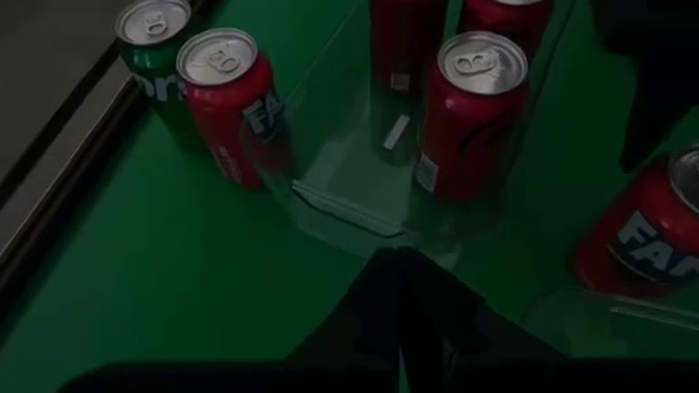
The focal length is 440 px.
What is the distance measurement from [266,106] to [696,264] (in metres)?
0.278

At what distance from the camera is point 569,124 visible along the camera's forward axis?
0.401m

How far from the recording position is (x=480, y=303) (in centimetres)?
7.5

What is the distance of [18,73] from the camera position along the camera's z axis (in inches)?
69.71

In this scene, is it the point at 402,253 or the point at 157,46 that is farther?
the point at 157,46

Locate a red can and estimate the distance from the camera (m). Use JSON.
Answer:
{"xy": [229, 102], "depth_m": 0.290}

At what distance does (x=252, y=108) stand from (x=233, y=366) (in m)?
0.280

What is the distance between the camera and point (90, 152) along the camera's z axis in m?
0.397

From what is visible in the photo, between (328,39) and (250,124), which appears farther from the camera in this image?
(328,39)

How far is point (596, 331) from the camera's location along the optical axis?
309mm

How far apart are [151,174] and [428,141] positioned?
25.6 cm

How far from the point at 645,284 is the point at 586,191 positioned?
114 millimetres

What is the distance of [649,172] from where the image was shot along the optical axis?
240 millimetres

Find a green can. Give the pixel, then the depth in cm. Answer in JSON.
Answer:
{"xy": [149, 42], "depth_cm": 30.4}

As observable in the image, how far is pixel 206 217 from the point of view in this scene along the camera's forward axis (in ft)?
1.224

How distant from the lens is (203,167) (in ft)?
1.311

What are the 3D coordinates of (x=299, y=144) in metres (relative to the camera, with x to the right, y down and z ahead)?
(-0.047, -0.048, 0.407)

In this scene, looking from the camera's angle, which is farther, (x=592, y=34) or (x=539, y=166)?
(x=592, y=34)

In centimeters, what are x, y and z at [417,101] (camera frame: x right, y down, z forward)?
(6.5, -9.1, 41.9)
